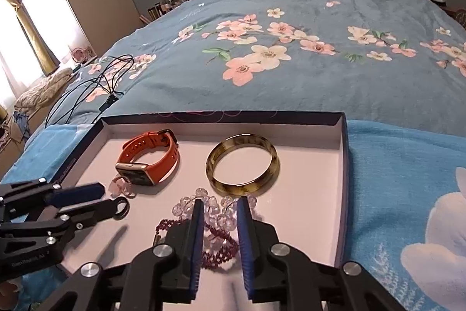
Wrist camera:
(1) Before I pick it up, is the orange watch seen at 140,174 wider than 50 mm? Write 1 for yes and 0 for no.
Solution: 1
